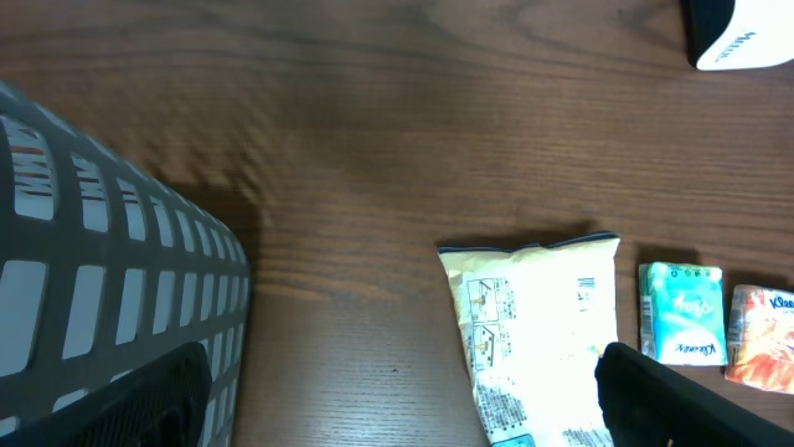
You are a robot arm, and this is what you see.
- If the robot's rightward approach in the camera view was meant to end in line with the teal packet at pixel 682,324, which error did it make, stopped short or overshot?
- Stopped short
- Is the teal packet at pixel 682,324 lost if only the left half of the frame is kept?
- Yes
